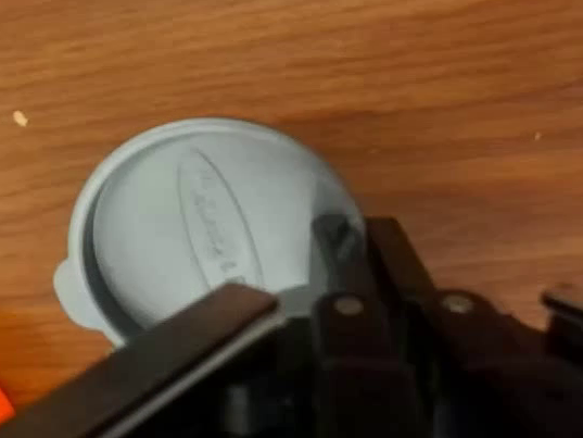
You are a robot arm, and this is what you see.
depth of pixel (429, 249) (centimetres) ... 26
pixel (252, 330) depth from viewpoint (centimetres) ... 12
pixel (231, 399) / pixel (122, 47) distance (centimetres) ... 17
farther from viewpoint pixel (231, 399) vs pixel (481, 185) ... pixel (481, 185)
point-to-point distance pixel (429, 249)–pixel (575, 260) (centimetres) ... 4
